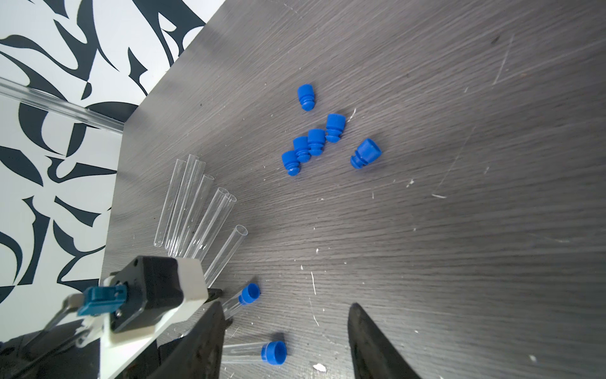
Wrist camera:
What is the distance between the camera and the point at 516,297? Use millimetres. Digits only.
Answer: 107
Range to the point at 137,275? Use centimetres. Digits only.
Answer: 12.3
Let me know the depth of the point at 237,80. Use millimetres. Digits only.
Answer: 318
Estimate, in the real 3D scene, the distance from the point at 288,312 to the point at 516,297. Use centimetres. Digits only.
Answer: 15.6
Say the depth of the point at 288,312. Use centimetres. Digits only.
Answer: 19.4
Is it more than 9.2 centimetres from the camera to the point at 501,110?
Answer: yes
